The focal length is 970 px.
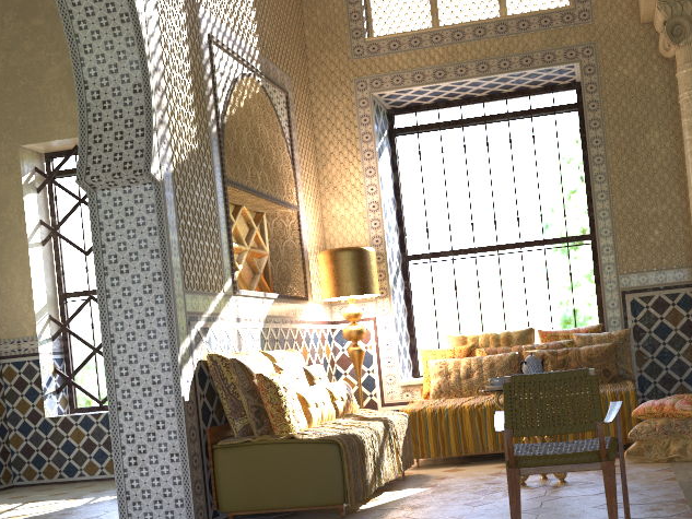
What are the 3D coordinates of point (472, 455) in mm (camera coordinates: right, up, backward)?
(1644, -2543, -12361)

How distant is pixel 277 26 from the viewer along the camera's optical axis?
1257 centimetres

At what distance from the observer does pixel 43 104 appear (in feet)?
48.4

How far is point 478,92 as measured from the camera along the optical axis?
1381 cm

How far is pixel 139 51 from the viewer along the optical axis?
872cm

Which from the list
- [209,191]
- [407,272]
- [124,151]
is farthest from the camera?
[407,272]

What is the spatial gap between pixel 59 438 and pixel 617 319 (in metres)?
8.15

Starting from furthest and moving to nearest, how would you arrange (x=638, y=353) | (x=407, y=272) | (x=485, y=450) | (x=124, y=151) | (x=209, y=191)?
(x=407, y=272)
(x=638, y=353)
(x=485, y=450)
(x=209, y=191)
(x=124, y=151)

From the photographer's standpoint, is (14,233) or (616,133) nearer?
(616,133)

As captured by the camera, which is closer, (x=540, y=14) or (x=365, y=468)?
(x=365, y=468)

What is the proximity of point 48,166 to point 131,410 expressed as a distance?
7.73 m

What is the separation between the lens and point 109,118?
8794 mm

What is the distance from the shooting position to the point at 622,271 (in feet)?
40.6

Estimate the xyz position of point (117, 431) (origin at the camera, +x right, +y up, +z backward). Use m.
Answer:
(-2.00, -1.51, -8.59)

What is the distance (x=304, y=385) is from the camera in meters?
9.97

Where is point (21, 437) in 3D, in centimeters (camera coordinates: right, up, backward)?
(-475, -263, -1449)

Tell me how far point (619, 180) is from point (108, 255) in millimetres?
6817

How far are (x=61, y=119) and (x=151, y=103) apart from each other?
21.2 ft

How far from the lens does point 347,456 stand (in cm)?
846

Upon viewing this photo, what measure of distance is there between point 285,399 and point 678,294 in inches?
232

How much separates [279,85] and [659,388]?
6.15m

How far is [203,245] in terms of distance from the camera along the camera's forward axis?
9.44m
